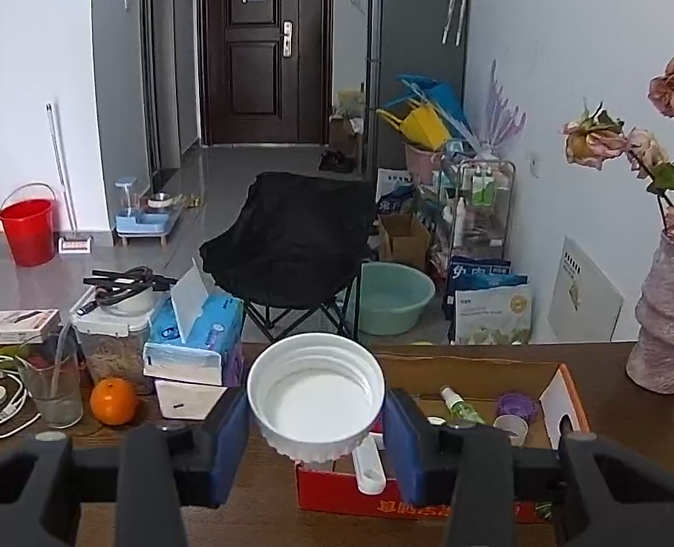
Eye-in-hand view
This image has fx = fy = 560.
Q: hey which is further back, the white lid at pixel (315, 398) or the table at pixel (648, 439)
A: The table
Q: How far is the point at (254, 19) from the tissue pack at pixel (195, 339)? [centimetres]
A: About 444.3 centimetres
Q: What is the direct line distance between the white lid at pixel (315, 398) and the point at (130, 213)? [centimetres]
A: About 308.2 centimetres
